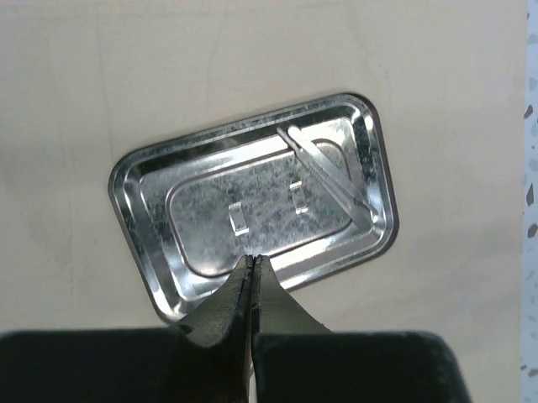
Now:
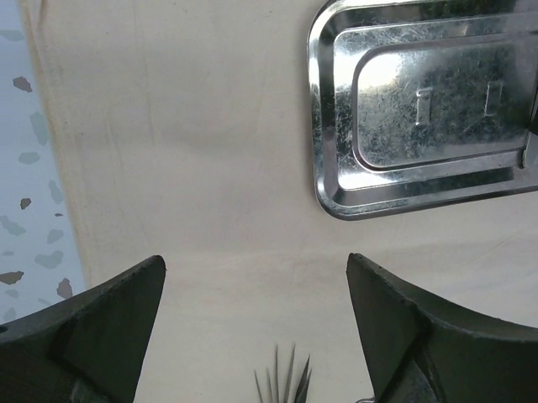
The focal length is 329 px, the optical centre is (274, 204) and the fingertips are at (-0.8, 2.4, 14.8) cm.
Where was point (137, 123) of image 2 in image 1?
out of view
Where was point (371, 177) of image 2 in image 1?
[210, 284]
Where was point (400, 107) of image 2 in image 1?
[216, 223]
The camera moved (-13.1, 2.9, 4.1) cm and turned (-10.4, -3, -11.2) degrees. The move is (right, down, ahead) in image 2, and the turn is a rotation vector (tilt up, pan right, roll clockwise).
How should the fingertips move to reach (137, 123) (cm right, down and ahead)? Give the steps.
Same point in image 1: out of view, so can't triangulate
Depth ≈ 23.0 cm
Right of the camera = (x − centre x) × depth / focal length = (137 − 274) × 23.0 / 329 = -9.6 cm
Down from the camera = (y − centre y) × depth / focal length = (123 − 204) × 23.0 / 329 = -5.7 cm
From the fingertips = (right, down, depth) − fingertips = (-9.6, -5.7, 23.0) − (-0.8, 2.4, 14.8) = (-8.8, -8.1, 8.2) cm
Would the fingertips close on that exact spot? no
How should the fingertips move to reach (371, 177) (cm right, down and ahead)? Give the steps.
Same point in image 1: (210, 284)
Lens distortion: small
With the camera's turn undone = (210, 284) rotated by (10.4, 3, 11.2) degrees = (221, 211)
Disparity in x = 221 − 371 = -150 px
Pixels from centre = 221 − 274 = -53 px
Depth = (focal length × move right − pixels from centre × move ahead) / disparity = (329 × (-13.1) − (-53) × 4.1) / (-150) = (-4309.9 − (-217.3)) / (-150) = -4092.6 / (-150) = 27.3 cm
Right of the camera = (x − centre x) × depth / focal length = (371 − 274) × 27.3 / 329 = 8.0 cm
Down from the camera = (y − centre y) × depth / focal length = (177 − 204) × 27.3 / 329 = -2.2 cm
From the fingertips = (right, down, depth) − fingertips = (8.0, -2.2, 27.3) − (-0.8, 2.4, 14.8) = (8.8, -4.6, 12.5) cm
Would the fingertips close on that exact spot? no
